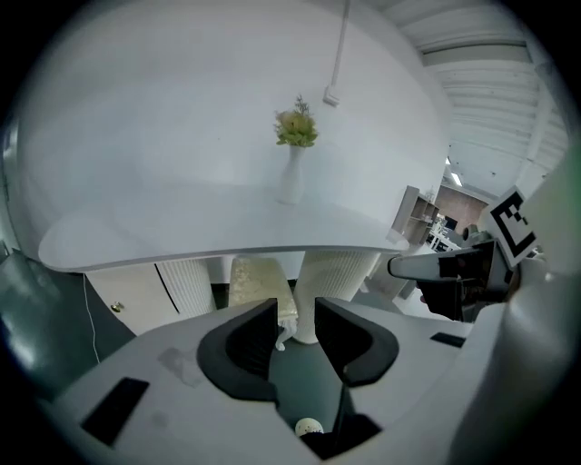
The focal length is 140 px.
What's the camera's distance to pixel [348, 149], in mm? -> It's about 708 millimeters away.
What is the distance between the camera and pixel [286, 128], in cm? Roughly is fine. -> Pixel [286, 128] sits about 36 centimeters away.
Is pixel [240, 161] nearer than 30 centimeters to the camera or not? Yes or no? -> no
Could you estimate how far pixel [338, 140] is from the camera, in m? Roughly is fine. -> The camera is 0.67 meters from pixel [338, 140].
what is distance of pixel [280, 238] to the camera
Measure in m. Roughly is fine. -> Roughly 0.22 meters from the viewpoint.
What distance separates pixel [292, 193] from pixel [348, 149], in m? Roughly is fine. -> My estimate is 0.53 meters.
